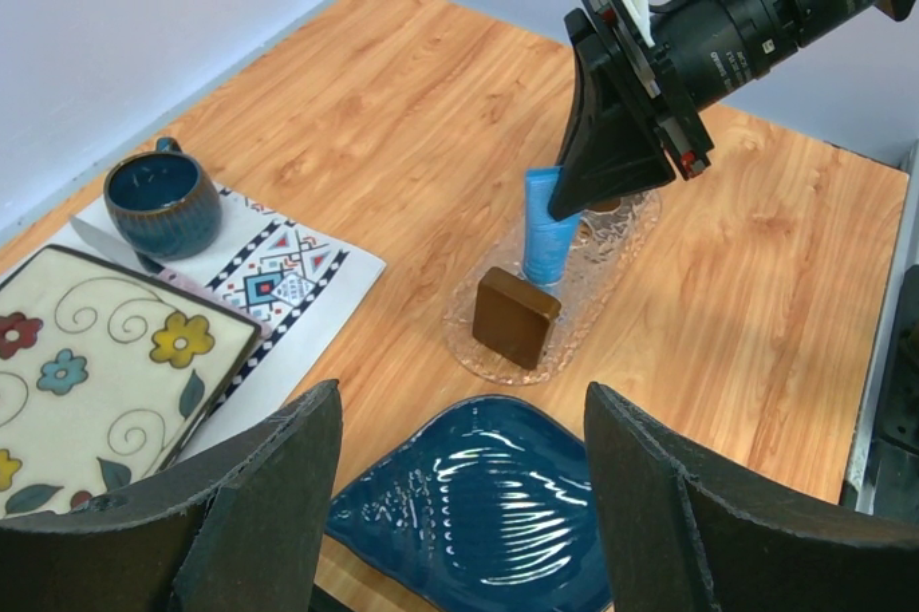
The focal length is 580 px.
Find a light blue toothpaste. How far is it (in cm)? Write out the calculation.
Location: (549, 233)
Opposite edges: (526, 227), (575, 229)
Apparent size = sqrt((575 - 526)**2 + (229 - 227)**2) = 49 px
Real size ~ 3.3 cm
Depth = focal length * real size / apparent size = 580 * 3.3 / 49 = 39.1 cm
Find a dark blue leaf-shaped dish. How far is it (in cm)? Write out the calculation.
Location: (466, 516)
Opposite edges: (436, 605), (557, 421)
Apparent size = sqrt((557 - 436)**2 + (605 - 421)**2) = 220 px
Real size ~ 14.6 cm
Depth = focal length * real size / apparent size = 580 * 14.6 / 220 = 38.5 cm
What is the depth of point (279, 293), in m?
0.49
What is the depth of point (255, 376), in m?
0.45
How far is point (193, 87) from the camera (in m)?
0.65
